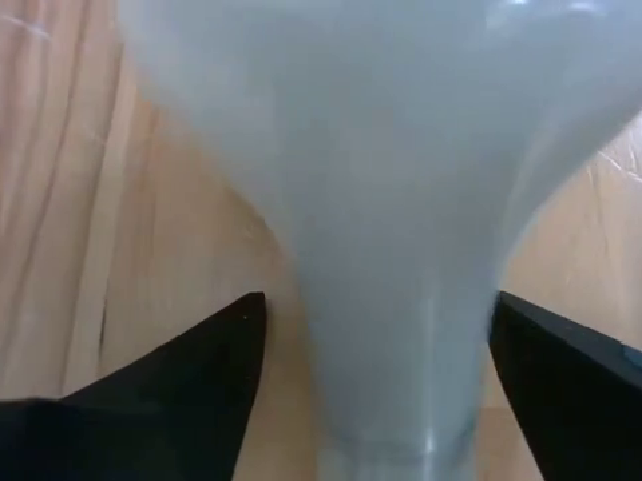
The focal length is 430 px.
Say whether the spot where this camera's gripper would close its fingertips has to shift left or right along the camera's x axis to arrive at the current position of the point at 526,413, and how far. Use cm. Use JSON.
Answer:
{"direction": "right", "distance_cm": 2.4}

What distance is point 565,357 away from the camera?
0.234ft

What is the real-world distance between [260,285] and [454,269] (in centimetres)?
5.1

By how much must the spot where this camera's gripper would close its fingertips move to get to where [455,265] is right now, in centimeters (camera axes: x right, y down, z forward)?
(1.8, -1.2, 0.5)

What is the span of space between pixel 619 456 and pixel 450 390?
1.86 inches

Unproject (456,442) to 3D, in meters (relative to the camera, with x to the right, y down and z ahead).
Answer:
(0.033, 0.049, 0.103)

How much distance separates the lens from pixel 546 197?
12.5 centimetres

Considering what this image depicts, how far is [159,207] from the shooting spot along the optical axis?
0.116 metres

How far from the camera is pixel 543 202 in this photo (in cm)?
12.4

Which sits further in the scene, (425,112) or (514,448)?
(425,112)

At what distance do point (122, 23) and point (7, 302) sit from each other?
8.7 centimetres

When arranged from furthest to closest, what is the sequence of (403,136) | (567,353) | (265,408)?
(403,136) → (265,408) → (567,353)

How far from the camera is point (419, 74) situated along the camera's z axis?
0.129 m

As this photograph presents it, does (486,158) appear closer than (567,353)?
No

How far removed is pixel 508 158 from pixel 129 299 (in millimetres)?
113

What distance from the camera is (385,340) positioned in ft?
0.352

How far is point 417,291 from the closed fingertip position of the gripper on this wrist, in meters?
0.009

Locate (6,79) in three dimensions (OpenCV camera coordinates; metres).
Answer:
(-0.090, -0.046, 0.128)

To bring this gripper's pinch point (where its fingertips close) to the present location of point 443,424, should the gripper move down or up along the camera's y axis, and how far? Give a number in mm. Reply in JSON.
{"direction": "down", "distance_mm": 26}

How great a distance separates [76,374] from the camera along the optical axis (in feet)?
0.355

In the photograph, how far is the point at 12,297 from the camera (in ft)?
0.369

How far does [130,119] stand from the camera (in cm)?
12.5

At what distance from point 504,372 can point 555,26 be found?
11.8 cm

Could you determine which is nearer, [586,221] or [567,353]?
[567,353]

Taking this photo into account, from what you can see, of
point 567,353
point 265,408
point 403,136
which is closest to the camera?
point 567,353

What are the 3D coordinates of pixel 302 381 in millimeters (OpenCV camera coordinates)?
(-4, 34, 105)

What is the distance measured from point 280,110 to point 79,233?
0.208ft
